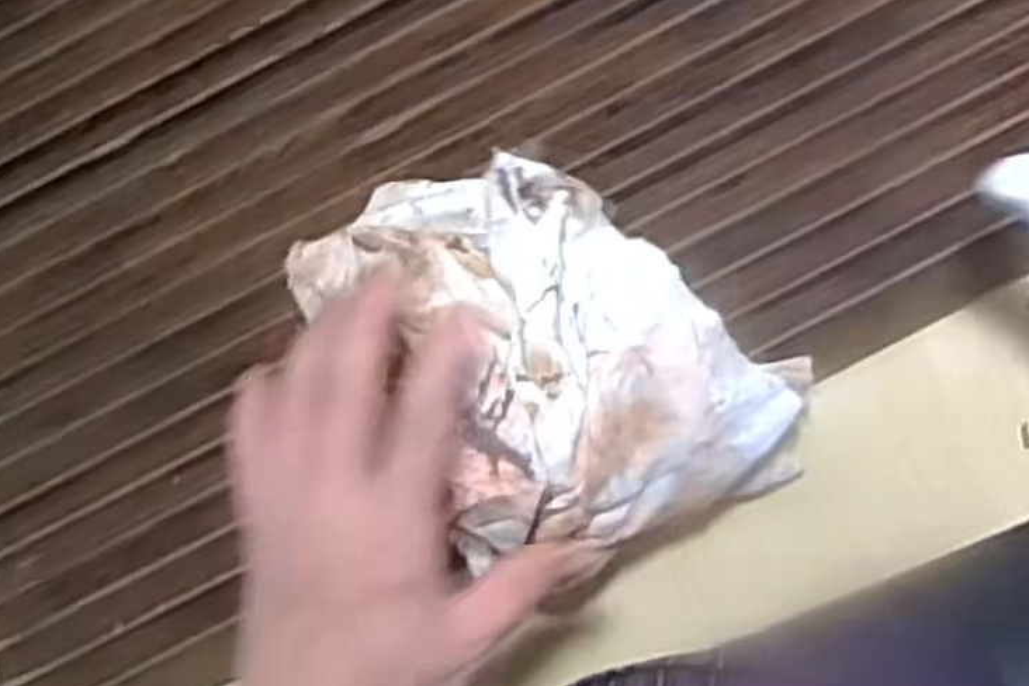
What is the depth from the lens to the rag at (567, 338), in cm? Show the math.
Edge pixels: (412, 179), (650, 539)
Actual size across the view ≈ 16.9 cm
Size in the image = √((650 − 412)² + (539 − 179)²) = 432 px
Focal length ≈ 1100 px
Distance from the camera = focal length × actual size / size in the image = 1100 × 16.9 / 432 = 43.0 cm
